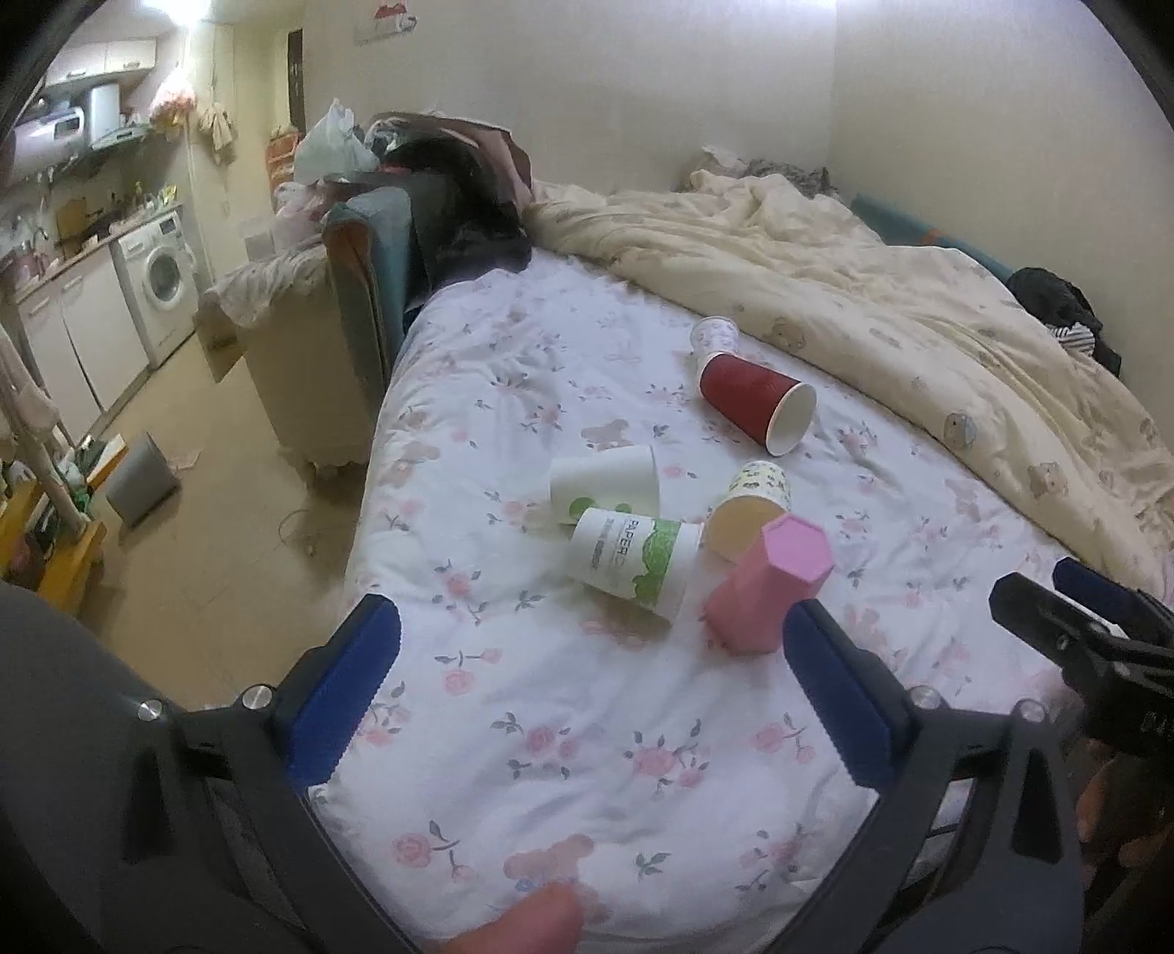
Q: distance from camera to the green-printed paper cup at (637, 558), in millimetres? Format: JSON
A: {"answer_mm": 285}
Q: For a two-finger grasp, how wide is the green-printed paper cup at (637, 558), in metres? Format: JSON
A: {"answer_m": 0.056}
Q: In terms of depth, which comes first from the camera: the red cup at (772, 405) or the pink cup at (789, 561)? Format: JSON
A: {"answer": "pink cup"}
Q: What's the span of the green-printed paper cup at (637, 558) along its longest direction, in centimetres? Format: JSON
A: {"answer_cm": 8.1}
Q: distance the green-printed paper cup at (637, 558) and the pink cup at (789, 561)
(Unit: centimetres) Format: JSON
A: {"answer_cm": 9.5}
